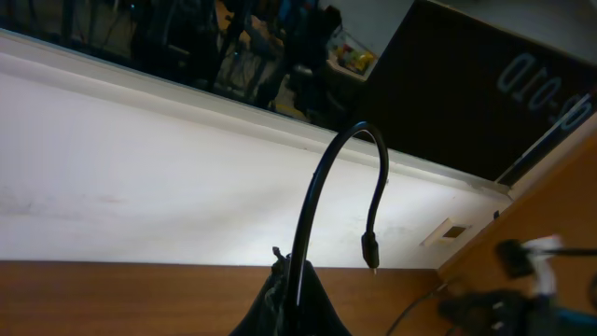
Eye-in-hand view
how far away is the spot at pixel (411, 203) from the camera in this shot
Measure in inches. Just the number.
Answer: 31.3
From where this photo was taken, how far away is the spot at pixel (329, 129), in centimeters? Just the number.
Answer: 59.6
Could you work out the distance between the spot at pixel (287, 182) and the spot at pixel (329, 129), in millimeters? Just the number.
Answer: 131
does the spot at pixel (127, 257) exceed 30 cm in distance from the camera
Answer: yes
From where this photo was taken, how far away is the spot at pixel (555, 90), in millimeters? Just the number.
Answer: 711
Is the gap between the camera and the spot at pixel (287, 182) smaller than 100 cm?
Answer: yes
